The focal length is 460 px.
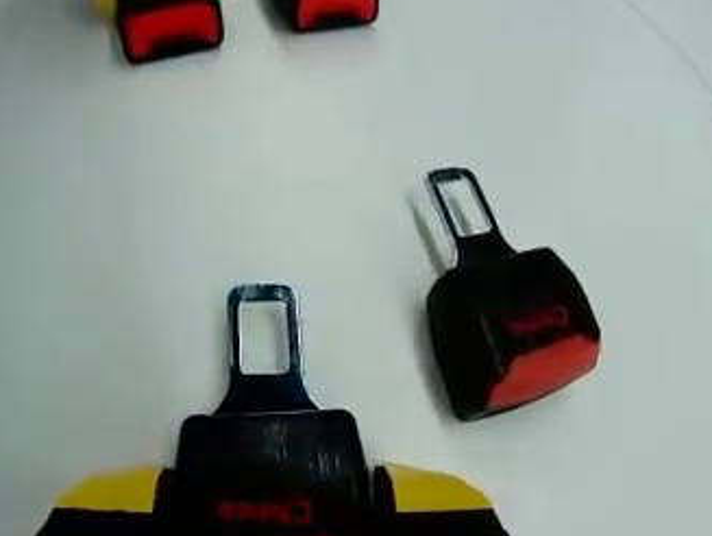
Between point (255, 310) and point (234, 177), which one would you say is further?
point (234, 177)

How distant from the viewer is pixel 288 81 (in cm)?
20.5

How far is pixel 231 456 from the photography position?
10.8cm

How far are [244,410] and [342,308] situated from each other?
0.157 ft

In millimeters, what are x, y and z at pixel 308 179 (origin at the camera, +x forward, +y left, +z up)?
(177, 18, 34)

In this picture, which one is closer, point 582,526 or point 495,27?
point 582,526

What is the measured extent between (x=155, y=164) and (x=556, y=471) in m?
0.190

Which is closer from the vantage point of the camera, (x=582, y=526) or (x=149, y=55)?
(x=582, y=526)

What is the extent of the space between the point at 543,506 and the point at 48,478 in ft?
0.524

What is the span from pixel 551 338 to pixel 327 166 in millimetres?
107

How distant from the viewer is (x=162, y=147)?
173 millimetres

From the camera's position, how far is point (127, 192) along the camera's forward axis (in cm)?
15.9

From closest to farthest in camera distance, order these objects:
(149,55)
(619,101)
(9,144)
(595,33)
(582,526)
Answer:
(582,526) → (9,144) → (149,55) → (619,101) → (595,33)

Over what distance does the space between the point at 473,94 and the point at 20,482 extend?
0.846 feet

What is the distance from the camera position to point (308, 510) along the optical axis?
0.101 m

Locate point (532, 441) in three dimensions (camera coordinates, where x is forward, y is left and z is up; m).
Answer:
(0.144, -0.063, -0.057)

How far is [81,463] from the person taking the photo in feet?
0.364

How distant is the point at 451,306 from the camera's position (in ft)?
0.462

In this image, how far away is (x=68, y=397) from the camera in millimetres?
119

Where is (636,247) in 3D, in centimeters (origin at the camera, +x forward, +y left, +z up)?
(19.9, -14.2, 1.1)

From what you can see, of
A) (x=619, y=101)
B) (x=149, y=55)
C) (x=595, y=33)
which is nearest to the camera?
(x=149, y=55)

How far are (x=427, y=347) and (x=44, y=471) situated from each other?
0.130 meters

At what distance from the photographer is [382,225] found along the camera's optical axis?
0.173 meters
